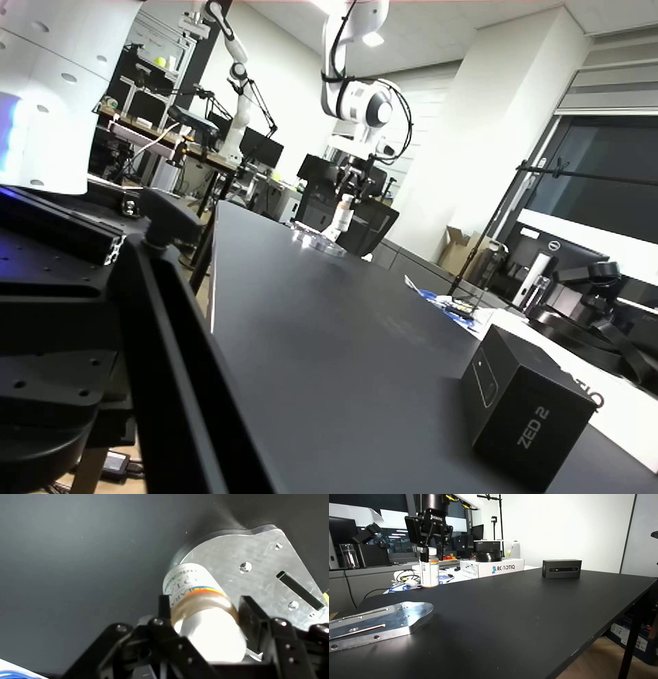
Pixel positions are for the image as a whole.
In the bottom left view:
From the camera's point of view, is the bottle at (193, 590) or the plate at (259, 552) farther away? the plate
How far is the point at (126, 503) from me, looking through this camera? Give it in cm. about 28.3 centimetres
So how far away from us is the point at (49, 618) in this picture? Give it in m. about 0.370 metres
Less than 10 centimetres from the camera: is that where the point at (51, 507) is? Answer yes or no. no
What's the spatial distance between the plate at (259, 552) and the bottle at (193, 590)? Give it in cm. about 16.4 centimetres
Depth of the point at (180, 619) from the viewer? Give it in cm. about 16.0 centimetres
